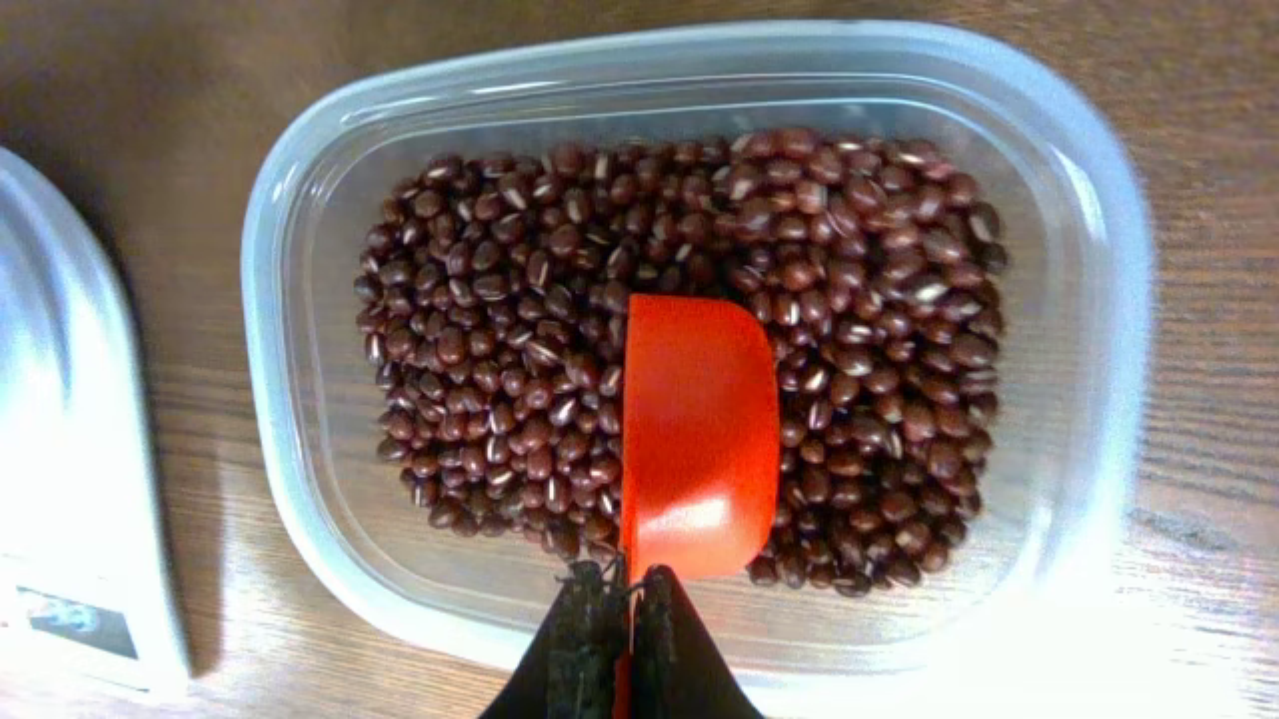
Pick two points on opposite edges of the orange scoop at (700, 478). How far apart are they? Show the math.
True span ≈ 4.9 cm
Opposite edges: (700, 300), (700, 576)
Span in the image = 576 - 300 = 276 px
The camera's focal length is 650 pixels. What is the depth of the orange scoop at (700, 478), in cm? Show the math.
Depth = focal length × true span / span in the image = 650 × 4.9 / 276 = 11.5 cm
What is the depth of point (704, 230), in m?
0.132
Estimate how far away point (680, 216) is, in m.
0.135
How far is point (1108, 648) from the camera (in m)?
0.166
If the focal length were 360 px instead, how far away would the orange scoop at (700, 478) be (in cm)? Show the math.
Depth = focal length × true span / span in the image = 360 × 4.9 / 276 = 6.4 cm
